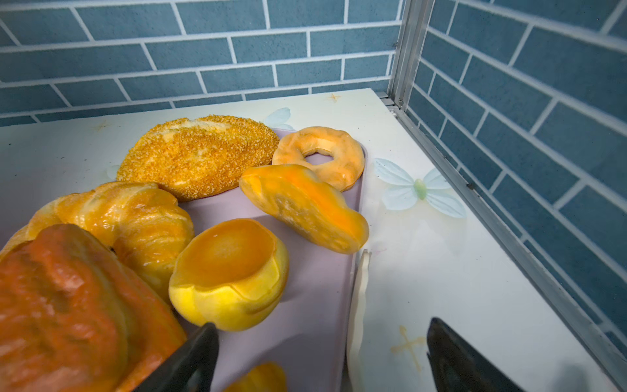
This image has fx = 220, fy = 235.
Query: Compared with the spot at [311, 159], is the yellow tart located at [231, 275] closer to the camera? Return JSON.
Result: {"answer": true}
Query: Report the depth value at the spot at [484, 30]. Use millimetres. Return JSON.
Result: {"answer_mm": 271}
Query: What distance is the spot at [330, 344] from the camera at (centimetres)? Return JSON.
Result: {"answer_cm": 15.5}
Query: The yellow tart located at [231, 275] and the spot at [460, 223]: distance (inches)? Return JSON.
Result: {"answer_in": 8.5}
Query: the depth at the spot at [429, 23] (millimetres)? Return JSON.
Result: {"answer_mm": 362}
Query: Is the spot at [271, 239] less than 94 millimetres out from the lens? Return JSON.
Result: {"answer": false}
